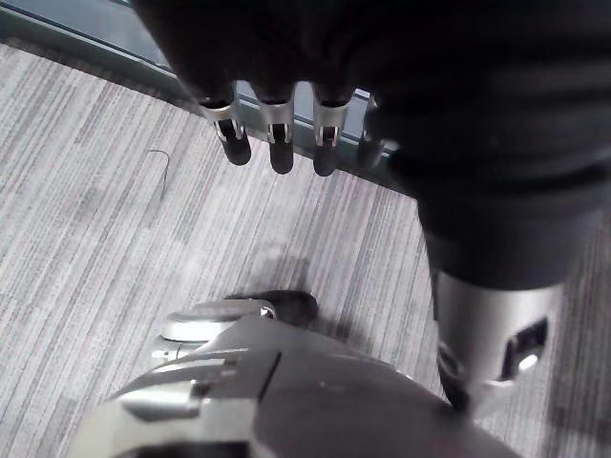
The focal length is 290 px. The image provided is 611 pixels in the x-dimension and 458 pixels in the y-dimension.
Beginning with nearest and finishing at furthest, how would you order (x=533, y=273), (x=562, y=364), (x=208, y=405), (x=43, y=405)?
(x=533, y=273) < (x=208, y=405) < (x=43, y=405) < (x=562, y=364)

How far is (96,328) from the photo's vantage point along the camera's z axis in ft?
1.74

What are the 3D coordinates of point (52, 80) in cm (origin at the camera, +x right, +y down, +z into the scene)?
(-54.2, -32.5, 59.3)

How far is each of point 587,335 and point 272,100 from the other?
0.83m

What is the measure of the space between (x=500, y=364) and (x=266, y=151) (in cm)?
60.5

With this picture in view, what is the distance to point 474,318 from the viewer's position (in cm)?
7.2

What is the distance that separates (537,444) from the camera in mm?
573

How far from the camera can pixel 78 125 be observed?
58.7cm

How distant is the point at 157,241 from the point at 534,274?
0.62 metres

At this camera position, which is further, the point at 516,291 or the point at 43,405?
the point at 43,405

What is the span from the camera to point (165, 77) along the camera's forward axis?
525 mm

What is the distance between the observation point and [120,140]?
59.1cm

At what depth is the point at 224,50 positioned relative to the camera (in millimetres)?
80

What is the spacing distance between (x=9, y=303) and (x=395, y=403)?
725mm

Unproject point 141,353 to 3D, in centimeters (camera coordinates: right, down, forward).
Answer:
(-31.6, 21.3, 53.2)

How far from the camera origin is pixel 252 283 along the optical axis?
57.2 cm

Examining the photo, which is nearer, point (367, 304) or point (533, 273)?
point (533, 273)

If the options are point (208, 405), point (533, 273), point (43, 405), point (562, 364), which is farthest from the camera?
point (562, 364)

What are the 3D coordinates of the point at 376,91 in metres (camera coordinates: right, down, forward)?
(0.014, -0.032, 0.063)

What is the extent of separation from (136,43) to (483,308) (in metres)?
0.65

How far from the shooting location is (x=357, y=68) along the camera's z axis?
6.2 cm

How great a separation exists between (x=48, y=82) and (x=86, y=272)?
40.8cm

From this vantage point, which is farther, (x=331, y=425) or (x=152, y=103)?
(x=152, y=103)
